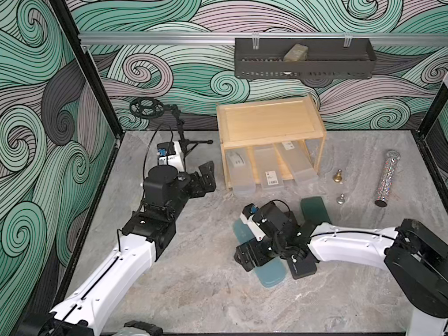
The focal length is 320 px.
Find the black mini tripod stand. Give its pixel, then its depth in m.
(144, 107), 0.950 m
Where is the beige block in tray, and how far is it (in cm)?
(297, 52), 92.8 cm
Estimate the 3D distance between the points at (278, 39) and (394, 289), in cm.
76.6
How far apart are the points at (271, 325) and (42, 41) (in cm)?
94.1
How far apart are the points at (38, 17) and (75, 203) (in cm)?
53.0
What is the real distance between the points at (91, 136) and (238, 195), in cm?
54.5
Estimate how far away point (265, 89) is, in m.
1.134
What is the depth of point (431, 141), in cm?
123.8
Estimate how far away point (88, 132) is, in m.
1.075
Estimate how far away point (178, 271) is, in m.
0.888
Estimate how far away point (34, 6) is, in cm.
81.6
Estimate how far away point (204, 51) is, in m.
1.031
